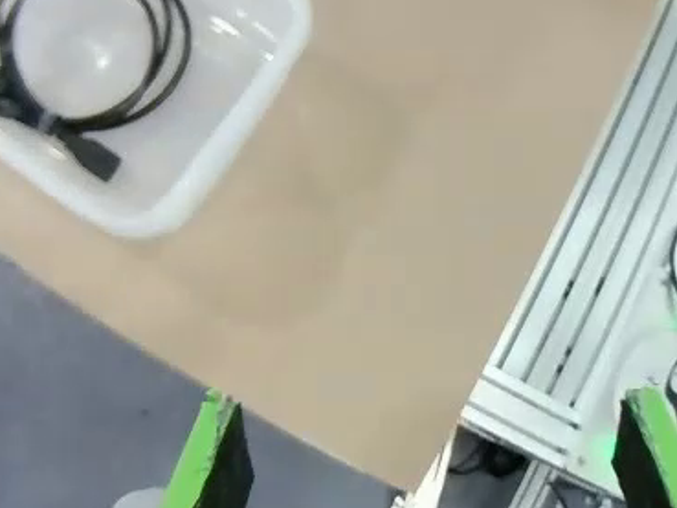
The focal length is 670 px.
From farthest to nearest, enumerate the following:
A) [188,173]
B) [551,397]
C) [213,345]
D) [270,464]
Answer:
1. [270,464]
2. [551,397]
3. [213,345]
4. [188,173]

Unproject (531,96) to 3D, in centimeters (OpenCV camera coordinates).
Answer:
(16.1, -13.4, 53.6)

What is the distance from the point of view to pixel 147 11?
0.49m

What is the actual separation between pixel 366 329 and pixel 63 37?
0.36 m

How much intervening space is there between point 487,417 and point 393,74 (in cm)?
34.6

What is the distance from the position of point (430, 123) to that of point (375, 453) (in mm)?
264

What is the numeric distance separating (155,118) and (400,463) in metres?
0.33

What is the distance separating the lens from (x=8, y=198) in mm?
508

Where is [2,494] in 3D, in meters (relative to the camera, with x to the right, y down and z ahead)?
(-0.776, 0.537, 1.320)

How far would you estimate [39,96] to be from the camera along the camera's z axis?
20.46 inches

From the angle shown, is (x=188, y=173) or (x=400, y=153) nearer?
(x=188, y=173)

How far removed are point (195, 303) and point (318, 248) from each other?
103 millimetres

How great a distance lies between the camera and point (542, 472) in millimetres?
1325

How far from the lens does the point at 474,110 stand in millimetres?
532

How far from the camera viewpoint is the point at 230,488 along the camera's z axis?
0.13 m

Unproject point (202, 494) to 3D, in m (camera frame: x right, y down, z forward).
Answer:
(-0.025, 0.043, 0.113)

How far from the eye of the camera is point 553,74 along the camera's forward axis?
1.773ft

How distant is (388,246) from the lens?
1.683 feet

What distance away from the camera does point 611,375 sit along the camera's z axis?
2.119ft

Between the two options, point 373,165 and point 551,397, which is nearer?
point 373,165

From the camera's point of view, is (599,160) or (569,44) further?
(599,160)

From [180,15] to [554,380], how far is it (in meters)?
0.50

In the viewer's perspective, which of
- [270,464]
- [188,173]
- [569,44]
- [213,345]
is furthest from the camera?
[270,464]
